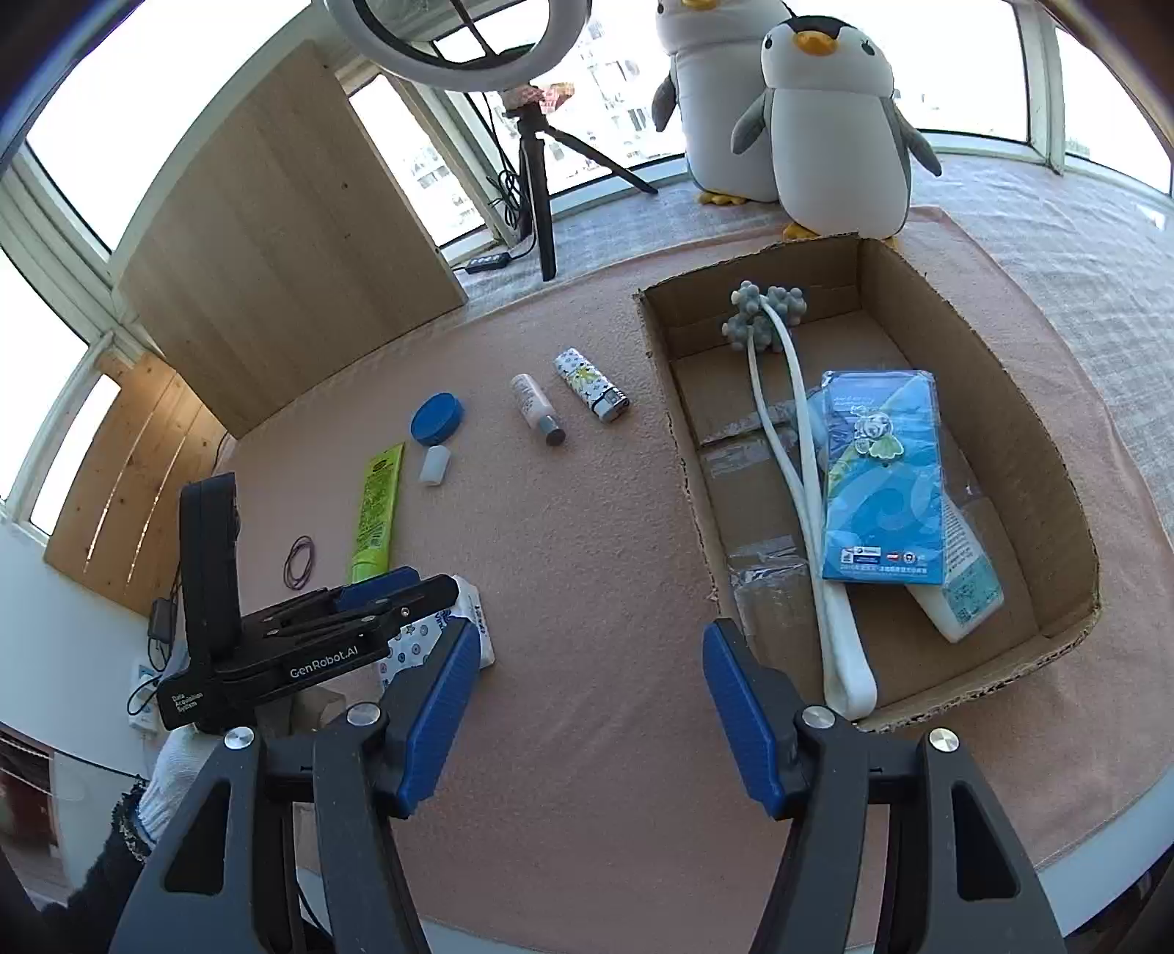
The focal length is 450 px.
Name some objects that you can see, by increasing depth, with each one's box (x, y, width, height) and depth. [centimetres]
white plastic bottle: [907, 492, 98, 151], 13.8 cm
white long-handled massager: [723, 282, 154, 438], 15.0 cm
blue packet: [823, 371, 121, 215], 16.4 cm
small white bottle: [511, 374, 55, 72], 31.0 cm
green tube: [349, 443, 55, 140], 32.2 cm
small white cap: [419, 445, 32, 41], 34.1 cm
blue round lid: [410, 393, 53, 53], 36.4 cm

